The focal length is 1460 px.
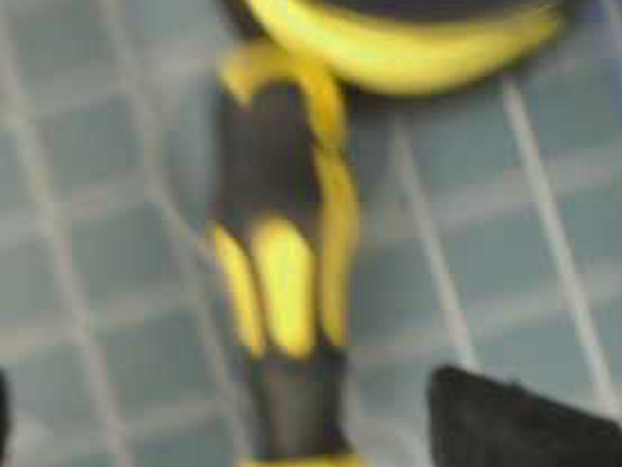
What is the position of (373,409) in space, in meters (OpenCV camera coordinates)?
(0.013, 0.037, 0.306)

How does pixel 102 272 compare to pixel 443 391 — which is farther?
pixel 102 272

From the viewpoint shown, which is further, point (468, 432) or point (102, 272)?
point (102, 272)

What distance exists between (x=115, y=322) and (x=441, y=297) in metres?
0.070

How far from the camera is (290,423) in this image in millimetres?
290

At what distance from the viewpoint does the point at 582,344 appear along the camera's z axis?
1.000 feet

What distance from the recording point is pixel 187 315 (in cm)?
31.2

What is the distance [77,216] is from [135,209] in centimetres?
1.3

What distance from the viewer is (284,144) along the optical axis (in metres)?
0.288

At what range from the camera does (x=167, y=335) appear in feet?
1.024

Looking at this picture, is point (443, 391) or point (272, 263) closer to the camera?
point (443, 391)

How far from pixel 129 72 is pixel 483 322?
92mm

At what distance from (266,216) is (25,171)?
6.1 cm

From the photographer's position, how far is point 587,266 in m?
0.306

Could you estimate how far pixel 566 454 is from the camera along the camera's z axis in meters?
0.119

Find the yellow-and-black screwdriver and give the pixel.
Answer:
(286, 299)

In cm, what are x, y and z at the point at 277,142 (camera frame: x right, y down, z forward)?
(-0.7, -1.8, 28.8)

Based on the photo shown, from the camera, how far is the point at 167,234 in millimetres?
312
